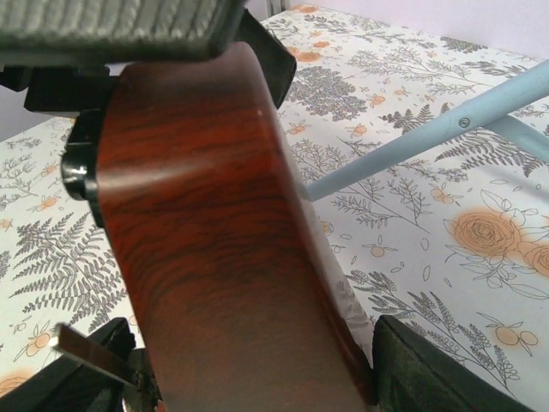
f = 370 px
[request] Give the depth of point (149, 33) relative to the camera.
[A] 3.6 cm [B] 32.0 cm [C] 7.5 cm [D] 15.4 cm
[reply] A
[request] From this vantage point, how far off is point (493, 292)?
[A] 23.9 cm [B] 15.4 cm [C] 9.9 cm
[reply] A
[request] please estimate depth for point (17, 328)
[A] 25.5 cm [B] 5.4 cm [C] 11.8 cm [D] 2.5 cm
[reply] A
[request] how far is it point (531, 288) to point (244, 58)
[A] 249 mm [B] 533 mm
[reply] A
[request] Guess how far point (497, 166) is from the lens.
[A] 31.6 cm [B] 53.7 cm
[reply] A
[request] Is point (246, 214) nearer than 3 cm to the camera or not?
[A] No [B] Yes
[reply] A
